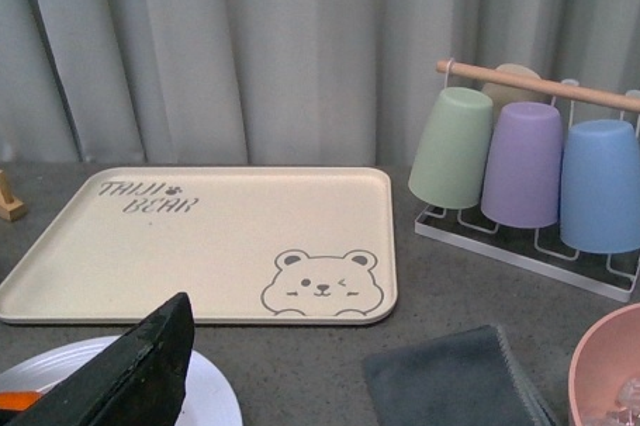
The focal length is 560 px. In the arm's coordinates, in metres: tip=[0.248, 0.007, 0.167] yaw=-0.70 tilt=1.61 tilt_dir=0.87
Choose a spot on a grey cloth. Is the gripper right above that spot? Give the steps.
Grey cloth: pixel (467, 423)
Spot straight below the gripper: below the image
Error right in the image: about 0.060 m
Error up in the image: about 0.202 m
Image right, in the arm's axes = (cos(yaw), sin(yaw)) = (cos(-0.70), sin(-0.70)) = (0.765, -0.644)
Image up, in the arm's axes = (-sin(yaw), cos(yaw)) = (0.644, 0.765)
Move = error right * image right + error up * image up = 0.060 * (0.765, -0.644) + 0.202 * (0.644, 0.765) = (0.176, 0.116) m
Target = tip + move = (0.248, 0.007) + (0.176, 0.116) = (0.424, 0.123) m
Length of the move = sqrt(0.176^2 + 0.116^2) = 0.211 m
Lined up (within 0.02 m)? 0.211 >= 0.02, so no
